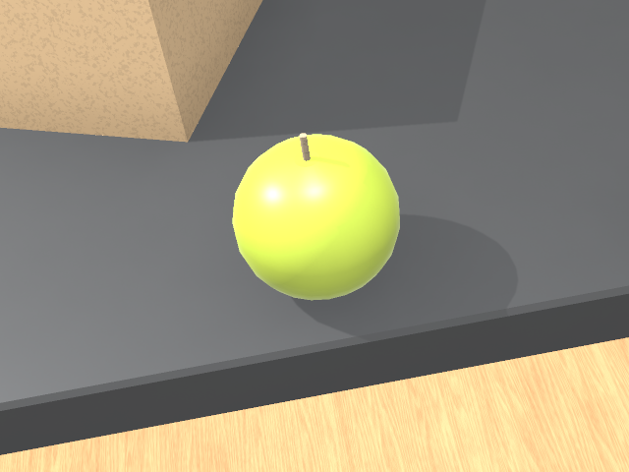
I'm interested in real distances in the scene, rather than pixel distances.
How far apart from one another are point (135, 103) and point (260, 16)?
0.353 feet

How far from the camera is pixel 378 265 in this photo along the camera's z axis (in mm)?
327

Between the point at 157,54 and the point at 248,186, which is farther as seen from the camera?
the point at 157,54

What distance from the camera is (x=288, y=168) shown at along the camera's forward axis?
12.45 inches

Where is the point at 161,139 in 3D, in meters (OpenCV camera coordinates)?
(-0.069, -0.044, 0.425)

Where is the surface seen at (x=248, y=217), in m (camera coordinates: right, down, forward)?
(-0.023, -0.006, 0.319)

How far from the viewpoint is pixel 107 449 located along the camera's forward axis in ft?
3.624

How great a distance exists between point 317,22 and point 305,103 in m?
0.068

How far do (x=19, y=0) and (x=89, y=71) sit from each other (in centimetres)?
4.1

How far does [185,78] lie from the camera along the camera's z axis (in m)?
0.412

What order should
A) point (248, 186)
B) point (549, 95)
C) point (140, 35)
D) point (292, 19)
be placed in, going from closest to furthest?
1. point (248, 186)
2. point (140, 35)
3. point (549, 95)
4. point (292, 19)

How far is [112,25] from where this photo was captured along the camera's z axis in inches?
15.13

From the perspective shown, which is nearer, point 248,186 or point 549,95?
point 248,186

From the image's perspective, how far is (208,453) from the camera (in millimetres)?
1084

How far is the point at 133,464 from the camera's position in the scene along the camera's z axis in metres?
1.086

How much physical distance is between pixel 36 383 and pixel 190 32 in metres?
0.168

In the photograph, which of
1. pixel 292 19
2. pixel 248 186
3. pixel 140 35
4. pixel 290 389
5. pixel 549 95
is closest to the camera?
pixel 248 186

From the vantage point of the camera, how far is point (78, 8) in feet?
1.255

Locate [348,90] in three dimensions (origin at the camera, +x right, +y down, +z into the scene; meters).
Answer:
(0.016, -0.067, 0.434)

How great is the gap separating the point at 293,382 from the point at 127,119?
15.3 centimetres

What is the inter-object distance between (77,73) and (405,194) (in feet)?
0.503

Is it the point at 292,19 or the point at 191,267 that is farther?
the point at 292,19

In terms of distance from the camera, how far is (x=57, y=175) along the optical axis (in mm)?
416
